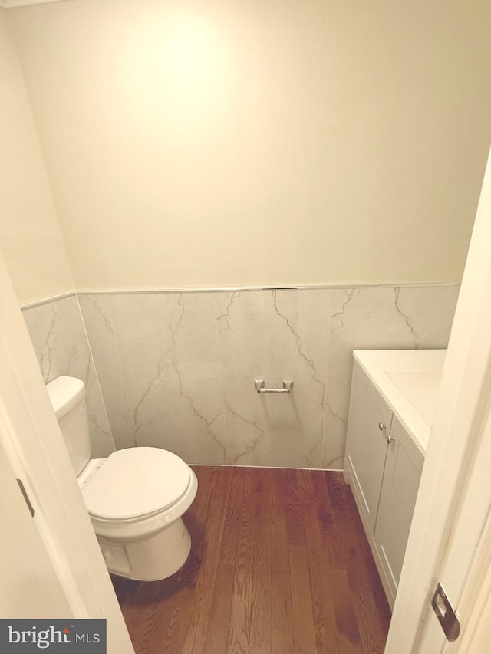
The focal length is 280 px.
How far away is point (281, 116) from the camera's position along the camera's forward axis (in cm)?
112

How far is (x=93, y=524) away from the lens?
1044mm

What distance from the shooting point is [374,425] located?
3.83 ft

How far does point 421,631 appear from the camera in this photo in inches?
17.9

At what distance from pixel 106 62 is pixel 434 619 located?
1.80 m

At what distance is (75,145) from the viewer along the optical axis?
120 centimetres

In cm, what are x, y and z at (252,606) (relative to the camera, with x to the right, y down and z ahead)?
(3, 108, 109)

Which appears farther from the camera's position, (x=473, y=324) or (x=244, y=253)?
(x=244, y=253)

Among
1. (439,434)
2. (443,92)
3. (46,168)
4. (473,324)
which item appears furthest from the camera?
(46,168)

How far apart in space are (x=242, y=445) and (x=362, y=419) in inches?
27.9

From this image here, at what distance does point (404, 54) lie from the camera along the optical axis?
1.02 m

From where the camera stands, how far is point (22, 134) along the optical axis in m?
1.14

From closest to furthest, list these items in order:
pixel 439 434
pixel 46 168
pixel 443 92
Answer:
1. pixel 439 434
2. pixel 443 92
3. pixel 46 168

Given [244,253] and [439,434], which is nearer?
[439,434]

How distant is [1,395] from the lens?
0.39 meters

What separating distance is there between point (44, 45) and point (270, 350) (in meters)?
1.55

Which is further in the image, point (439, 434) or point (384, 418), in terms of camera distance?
point (384, 418)

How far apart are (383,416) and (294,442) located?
2.26 ft

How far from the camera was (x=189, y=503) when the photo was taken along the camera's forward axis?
1097mm

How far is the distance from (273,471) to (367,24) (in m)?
2.06

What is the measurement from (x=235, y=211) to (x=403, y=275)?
810 millimetres

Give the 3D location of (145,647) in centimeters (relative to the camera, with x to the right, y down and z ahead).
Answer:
(-35, 113, 100)

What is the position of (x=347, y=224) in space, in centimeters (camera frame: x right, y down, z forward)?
(44, -45, 123)
